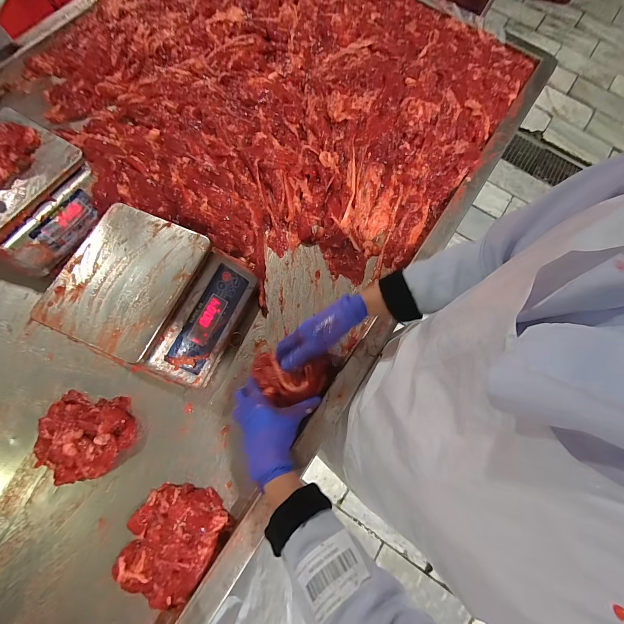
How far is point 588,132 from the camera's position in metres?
1.776

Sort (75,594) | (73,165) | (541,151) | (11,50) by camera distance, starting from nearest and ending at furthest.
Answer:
(75,594)
(73,165)
(11,50)
(541,151)

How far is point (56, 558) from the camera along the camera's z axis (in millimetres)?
448

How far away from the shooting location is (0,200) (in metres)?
0.500

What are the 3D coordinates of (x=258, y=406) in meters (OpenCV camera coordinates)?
(-0.079, 0.140, 0.444)

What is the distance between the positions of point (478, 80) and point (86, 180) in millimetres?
859

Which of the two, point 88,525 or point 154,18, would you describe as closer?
point 88,525

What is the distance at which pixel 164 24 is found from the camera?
67.9 centimetres

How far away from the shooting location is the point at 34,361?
53.3 cm

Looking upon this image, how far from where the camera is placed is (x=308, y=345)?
0.433m

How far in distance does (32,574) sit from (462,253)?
757 mm

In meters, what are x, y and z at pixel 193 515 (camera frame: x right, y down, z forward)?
(-0.172, 0.296, 0.439)

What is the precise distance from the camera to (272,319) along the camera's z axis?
0.567m

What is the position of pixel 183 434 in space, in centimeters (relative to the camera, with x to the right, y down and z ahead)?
(-21.2, 20.2, 49.7)

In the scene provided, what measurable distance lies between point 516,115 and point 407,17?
35.4 cm

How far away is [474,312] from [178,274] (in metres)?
0.411

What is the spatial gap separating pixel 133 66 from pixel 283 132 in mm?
402

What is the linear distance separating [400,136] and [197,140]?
415mm

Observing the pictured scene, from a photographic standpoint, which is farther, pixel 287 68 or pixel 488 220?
pixel 488 220

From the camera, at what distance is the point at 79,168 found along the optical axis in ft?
1.792

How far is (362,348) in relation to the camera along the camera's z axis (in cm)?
51.7

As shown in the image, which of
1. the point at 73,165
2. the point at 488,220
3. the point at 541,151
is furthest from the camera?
the point at 541,151

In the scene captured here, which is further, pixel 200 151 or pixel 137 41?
pixel 137 41
